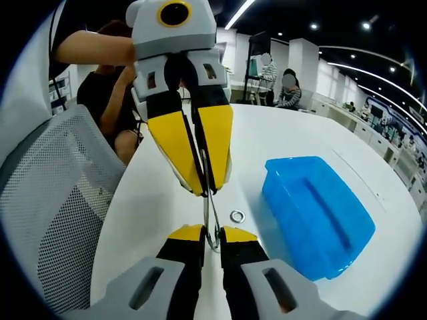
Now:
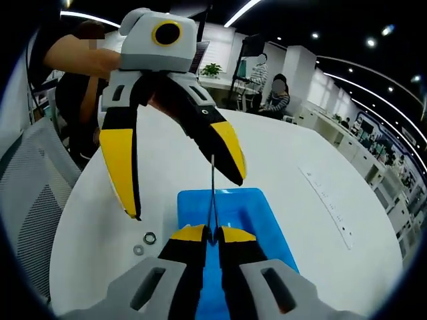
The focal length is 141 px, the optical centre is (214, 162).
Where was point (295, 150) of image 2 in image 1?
[323, 135]
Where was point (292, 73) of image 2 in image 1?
[299, 67]
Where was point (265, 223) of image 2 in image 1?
[331, 183]
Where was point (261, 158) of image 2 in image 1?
[300, 142]
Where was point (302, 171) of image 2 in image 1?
[334, 151]
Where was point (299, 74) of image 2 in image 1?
[305, 67]
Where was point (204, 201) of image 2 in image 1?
[282, 170]
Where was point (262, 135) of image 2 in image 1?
[292, 124]
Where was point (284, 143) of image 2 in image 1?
[312, 129]
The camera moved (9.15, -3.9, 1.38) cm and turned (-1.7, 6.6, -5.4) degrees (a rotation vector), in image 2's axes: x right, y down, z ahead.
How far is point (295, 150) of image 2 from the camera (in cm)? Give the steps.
Same point in image 1: (323, 135)
Lens distortion: too large to triangulate
Depth by eye ≈ 47.8 cm
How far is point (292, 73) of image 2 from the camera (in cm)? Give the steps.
Same point in image 1: (299, 67)
Lens distortion: too large to triangulate
Depth by eye ≈ 290.9 cm
